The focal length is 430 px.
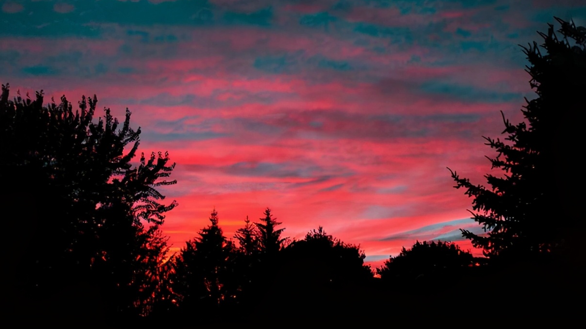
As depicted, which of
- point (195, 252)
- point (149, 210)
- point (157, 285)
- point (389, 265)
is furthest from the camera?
point (389, 265)

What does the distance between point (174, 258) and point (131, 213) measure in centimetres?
2745

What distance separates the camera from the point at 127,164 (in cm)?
2740

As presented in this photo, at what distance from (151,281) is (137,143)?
1732 cm

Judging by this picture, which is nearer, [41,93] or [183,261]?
[41,93]

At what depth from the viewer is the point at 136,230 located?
3727 cm

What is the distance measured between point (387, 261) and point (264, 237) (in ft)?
100

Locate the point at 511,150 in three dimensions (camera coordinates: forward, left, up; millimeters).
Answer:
(23825, -12007, 760)

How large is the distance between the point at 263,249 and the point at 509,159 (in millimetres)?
38309

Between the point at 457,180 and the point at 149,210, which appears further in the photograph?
the point at 149,210

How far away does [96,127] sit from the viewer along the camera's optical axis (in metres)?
26.5

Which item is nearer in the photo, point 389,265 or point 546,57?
point 546,57

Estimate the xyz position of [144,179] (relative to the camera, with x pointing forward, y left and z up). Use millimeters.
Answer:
(27800, 9565, -947)

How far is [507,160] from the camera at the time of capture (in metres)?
24.1

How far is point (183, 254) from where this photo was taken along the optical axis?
171ft

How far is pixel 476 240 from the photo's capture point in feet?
77.6

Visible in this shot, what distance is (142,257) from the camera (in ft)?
125

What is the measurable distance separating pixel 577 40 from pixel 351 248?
61102 millimetres

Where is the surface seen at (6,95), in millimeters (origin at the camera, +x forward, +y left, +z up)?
(22433, 14971, 3592)

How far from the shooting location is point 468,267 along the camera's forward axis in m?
15.5

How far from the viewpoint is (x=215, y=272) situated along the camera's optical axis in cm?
4871

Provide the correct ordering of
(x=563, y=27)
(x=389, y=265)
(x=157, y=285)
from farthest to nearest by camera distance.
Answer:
(x=389, y=265)
(x=157, y=285)
(x=563, y=27)

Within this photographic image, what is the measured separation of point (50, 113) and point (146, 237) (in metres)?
15.8
